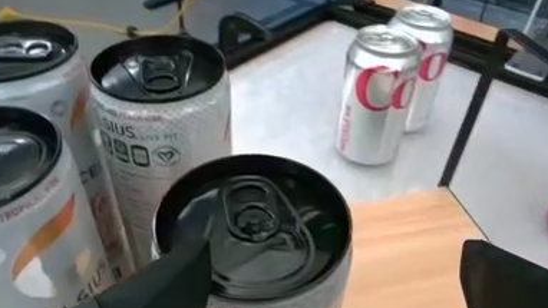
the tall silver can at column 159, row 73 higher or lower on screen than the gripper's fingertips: higher
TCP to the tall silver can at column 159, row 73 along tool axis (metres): 0.090
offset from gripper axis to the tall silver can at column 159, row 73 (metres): left by 0.062, then up by 0.032
